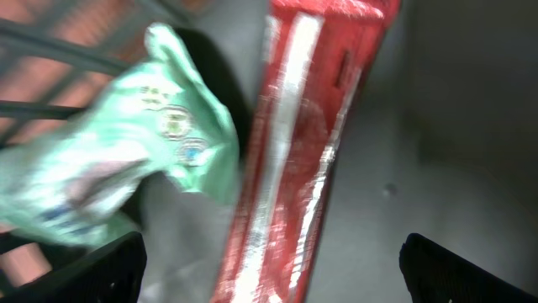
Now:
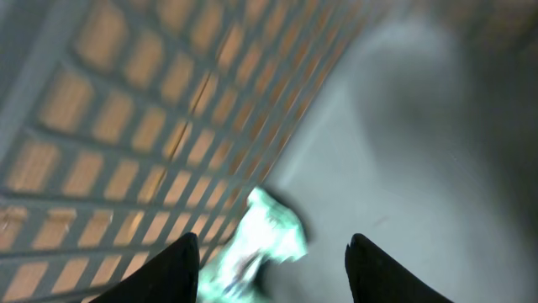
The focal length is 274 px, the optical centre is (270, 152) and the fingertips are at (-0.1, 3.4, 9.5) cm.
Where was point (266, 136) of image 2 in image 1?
out of view
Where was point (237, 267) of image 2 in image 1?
[77, 183]
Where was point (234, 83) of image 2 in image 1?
out of view
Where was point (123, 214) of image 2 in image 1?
out of view
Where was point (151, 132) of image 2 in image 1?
out of view
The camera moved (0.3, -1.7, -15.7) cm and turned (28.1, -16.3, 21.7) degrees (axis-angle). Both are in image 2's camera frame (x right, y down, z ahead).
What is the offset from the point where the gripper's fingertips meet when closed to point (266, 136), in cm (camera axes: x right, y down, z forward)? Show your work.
In image 1: out of view, so can't triangulate
Depth ≈ 26.3 cm
Right of the camera = (x - centre x) * depth / focal length = (266 - 270) * 26.3 / 274 = -0.4 cm
Down from the camera = (y - centre y) * depth / focal length = (136 - 152) * 26.3 / 274 = -1.5 cm
From the fingertips = (right, down, depth) - fingertips = (-0.4, -1.5, 26.3) - (-0.1, 3.4, 9.5) = (-0.3, -4.9, 16.8) cm
Between the fingers? no
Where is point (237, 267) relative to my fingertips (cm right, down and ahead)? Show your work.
In image 1: (77, 183)
Lens distortion: small
Corrected for the turn = (77, 183) rotated by (-28.1, 16.3, -21.7) degrees = (197, 389)
Shift in y = 389 - 267 = 122 px
Pixels from centre = 389 - 152 = 237 px
Depth = (focal length * move down - pixels from centre * move ahead) / shift = (274 * (-1.7) - 237 * (-15.7)) / 122 = (-465.8 - (-3720.9)) / 122 = 3255.1 / 122 = 26.7 cm
Right of the camera ≈ -3.3 cm
Down from the camera ≈ 11.3 cm
From the fingertips = (right, down, depth) - fingertips = (-3.3, 11.3, 26.7) - (-0.1, 3.4, 9.5) = (-3.2, 7.9, 17.2) cm
Between the fingers? no
